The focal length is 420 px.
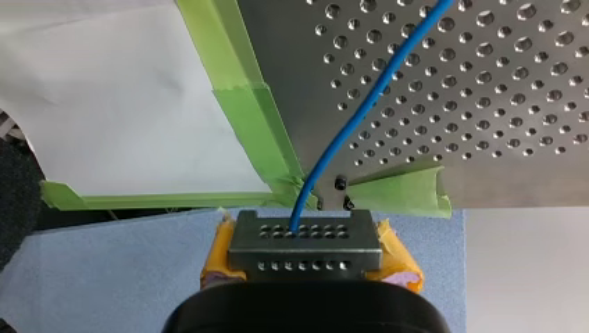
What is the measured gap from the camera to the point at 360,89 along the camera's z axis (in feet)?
0.934

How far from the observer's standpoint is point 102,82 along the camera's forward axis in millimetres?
331

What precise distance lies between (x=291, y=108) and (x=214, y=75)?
0.196 feet

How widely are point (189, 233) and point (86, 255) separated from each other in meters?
0.140

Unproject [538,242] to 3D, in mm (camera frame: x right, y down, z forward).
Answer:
(273, 72, 474)

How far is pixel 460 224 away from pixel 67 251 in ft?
1.487

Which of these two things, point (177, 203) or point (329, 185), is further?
point (177, 203)

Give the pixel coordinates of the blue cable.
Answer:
(364, 107)

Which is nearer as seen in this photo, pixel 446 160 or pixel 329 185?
pixel 446 160

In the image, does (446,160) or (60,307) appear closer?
(446,160)

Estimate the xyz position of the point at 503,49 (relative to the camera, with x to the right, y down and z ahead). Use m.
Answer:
(0.120, -0.075, 0.244)

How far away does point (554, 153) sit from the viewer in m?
0.299

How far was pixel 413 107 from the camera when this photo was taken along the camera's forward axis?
0.289 meters

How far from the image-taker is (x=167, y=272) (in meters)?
0.516

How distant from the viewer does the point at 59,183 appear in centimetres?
47.3

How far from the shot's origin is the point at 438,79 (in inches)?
10.54

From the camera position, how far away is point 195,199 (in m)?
0.443

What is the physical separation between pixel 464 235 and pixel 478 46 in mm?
248
